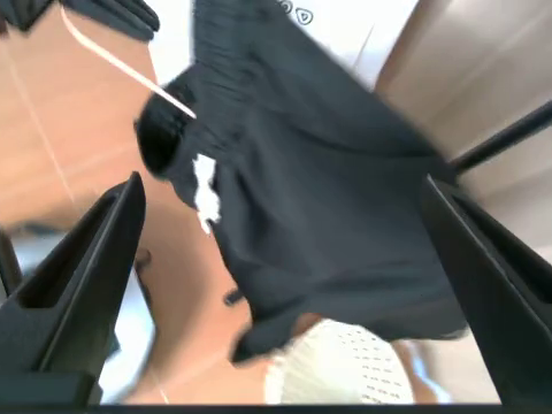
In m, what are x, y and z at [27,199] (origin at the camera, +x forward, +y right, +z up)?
(1.155, -0.823, 0.025)

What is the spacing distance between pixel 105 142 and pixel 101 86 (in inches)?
9.08

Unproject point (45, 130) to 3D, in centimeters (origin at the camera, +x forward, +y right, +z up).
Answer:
(124.0, -81.5, 27.0)

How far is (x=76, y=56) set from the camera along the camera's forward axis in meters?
1.350

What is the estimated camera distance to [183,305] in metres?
1.206

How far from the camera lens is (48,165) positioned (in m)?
1.209

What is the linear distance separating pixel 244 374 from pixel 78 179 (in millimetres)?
865

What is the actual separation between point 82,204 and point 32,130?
1.074 ft

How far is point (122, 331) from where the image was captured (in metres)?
0.920

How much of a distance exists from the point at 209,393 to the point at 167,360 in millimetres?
180

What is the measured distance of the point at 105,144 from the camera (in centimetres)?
128.5

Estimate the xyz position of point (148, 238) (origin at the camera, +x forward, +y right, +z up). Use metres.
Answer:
(1.222, -0.432, -0.107)

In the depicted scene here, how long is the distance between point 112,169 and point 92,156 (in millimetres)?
83

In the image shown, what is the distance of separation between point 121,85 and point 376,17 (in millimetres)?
1060

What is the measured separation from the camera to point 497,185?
0.769 m

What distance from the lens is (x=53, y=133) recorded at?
124.5 centimetres

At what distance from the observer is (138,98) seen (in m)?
1.361

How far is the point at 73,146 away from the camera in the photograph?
49.23 inches
